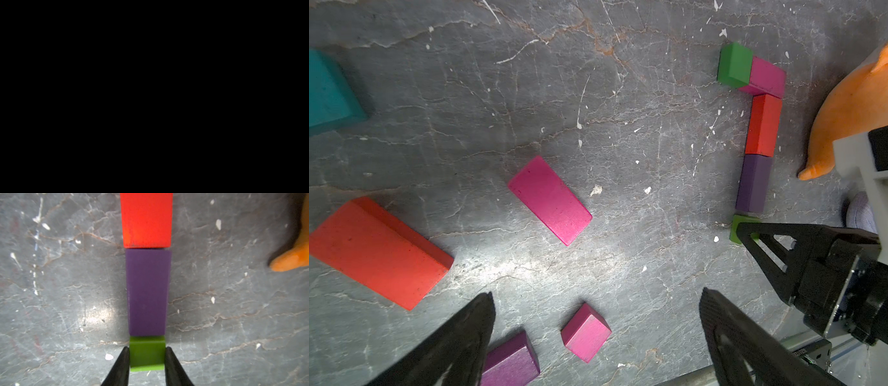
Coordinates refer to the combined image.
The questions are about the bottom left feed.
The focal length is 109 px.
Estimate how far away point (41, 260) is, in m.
0.079
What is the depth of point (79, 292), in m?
0.087
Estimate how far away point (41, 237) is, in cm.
7.5
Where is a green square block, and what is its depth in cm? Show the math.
Location: (146, 358)
Opposite edges: (129, 354), (165, 353)
Span in the image = √((165 - 129)² + (354 - 353)²) = 36 px
Physical span ≈ 2.8 cm
Distance = focal length · physical span / span in the image = 109 · 2.8 / 36 = 8.5 cm
